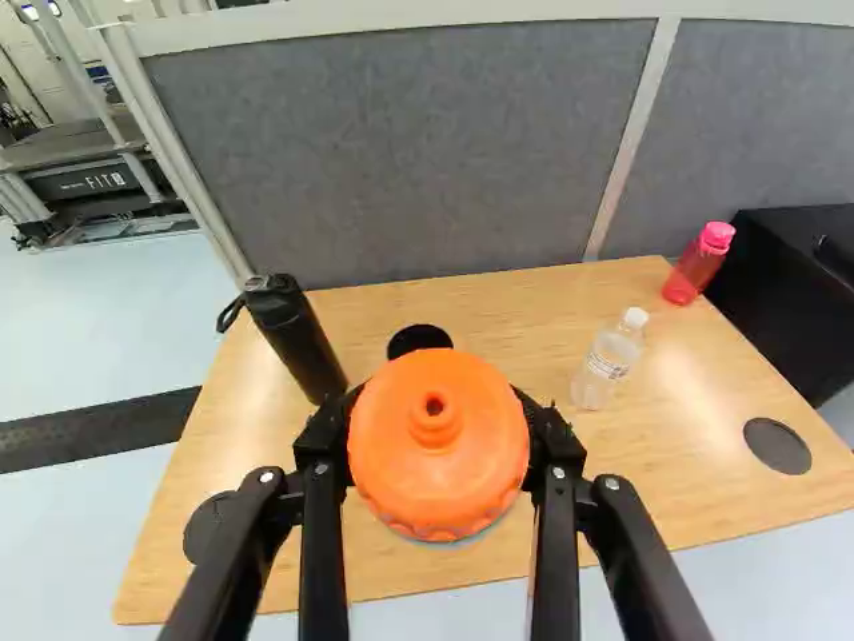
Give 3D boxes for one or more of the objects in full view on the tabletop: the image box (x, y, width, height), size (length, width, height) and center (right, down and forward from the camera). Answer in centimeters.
clear plastic bottle: [571, 307, 78, 103], [5.9, 4.5, 19.1], [26.5, 7.5, 46.1] cm

